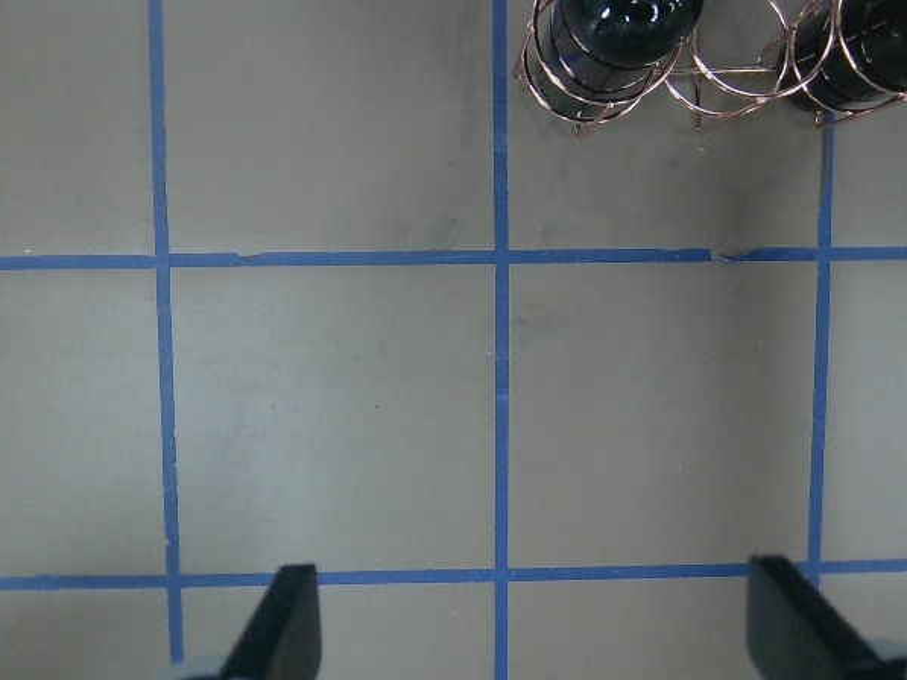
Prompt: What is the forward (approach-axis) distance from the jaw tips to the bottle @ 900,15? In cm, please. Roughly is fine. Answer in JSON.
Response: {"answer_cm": 21}

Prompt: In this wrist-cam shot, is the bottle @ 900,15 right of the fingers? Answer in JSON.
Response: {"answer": true}

